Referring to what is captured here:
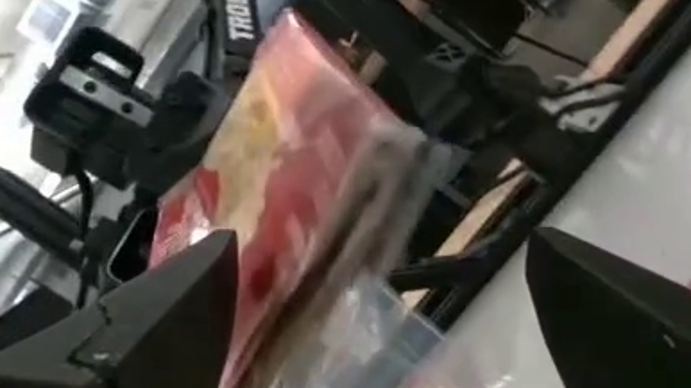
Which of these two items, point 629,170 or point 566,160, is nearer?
point 629,170

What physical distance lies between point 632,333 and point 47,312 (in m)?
3.460

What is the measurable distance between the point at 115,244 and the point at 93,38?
0.341ft

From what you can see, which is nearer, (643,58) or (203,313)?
(203,313)

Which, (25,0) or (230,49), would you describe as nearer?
(230,49)

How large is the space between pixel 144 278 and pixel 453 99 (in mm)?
475

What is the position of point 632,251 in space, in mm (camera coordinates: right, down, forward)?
(197, 39, 407)

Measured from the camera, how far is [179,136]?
10.15 inches

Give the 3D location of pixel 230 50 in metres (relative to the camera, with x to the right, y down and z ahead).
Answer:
(-0.083, -0.103, 0.405)

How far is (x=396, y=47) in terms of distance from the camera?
1.764 ft

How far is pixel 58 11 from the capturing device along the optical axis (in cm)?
341.9

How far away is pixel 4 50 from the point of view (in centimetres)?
351.1

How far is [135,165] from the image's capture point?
0.264 meters

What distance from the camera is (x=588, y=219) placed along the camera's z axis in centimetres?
48.0

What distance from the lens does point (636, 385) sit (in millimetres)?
78

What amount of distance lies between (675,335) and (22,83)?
13.615 feet

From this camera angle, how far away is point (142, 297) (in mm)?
75

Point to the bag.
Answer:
[289, 167]
